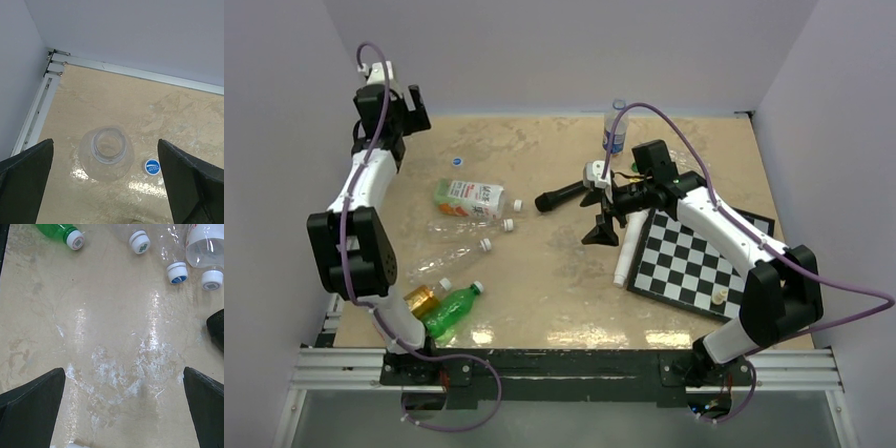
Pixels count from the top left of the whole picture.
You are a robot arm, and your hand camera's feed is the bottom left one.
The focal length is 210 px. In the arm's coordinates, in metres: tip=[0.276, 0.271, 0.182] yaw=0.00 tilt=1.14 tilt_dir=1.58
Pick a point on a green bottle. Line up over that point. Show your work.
Green bottle: pixel (55, 228)
Where the gripper would land: (125, 388)
Gap right in the image ≈ -0.117 m
Gap up in the image ≈ 0.260 m
Image right, in the arm's axes = (cos(yaw), sin(yaw)) = (cos(0.00), sin(0.00)) = (1.000, 0.000)
Image up, in the arm's axes = (-sin(yaw), cos(yaw)) = (0.000, 1.000)
Move = gap right × image right + gap up × image up = -0.117 × (1.000, 0.000) + 0.260 × (0.000, 1.000) = (-0.117, 0.260) m
New position = tip + move = (0.276, 0.271) + (-0.117, 0.260) = (0.159, 0.531) m
Length of the move = √((-0.117)² + 0.260²) = 0.285 m
Lined up before moving (within 0.02 m)? 0.285 ≥ 0.02, so no
